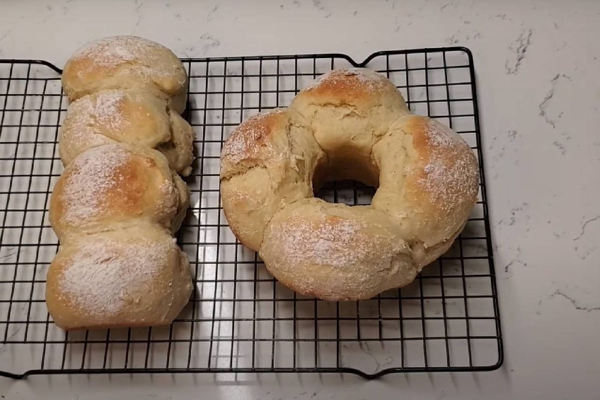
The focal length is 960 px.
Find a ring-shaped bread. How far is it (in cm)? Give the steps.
Pixel: (348, 151)
Endpoints: (220, 187), (476, 187)
Span in pixels = 476 - 220 = 256 px
Actual span ≈ 17.7 cm
Distance = focal length × actual span / span in pixels = 960 × 17.7 / 256 = 66.4 cm
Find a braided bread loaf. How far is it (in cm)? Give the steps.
Pixel: (121, 189)
Endpoints: (112, 326), (129, 36)
Span in pixels = √((129 - 112)² + (326 - 36)²) = 290 px
Actual span ≈ 20.4 cm
Distance = focal length × actual span / span in pixels = 960 × 20.4 / 290 = 67.5 cm
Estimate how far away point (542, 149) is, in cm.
75.0
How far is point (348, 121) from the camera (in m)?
0.687
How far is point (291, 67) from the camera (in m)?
0.799
